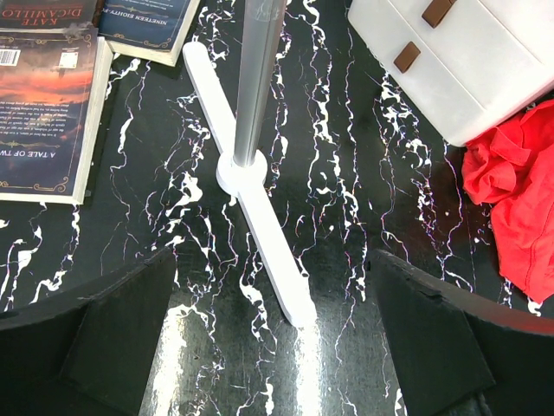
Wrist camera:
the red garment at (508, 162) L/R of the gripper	right
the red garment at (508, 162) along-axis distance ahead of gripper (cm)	23.1
